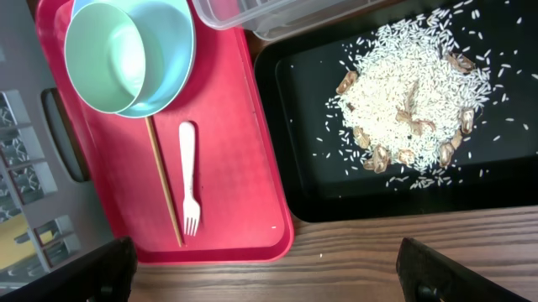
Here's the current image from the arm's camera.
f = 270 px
[INFO] the fork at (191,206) L/R of the jaws: left
[INFO] fingertip line-up move for the pale green round bowl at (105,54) (inches; use signs: + is left and up): (8.2, 1.5)
[INFO] the shallow black rectangular tray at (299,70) offset above or below gripper aim (wrist camera) (inches; use signs: + is up): 1.1
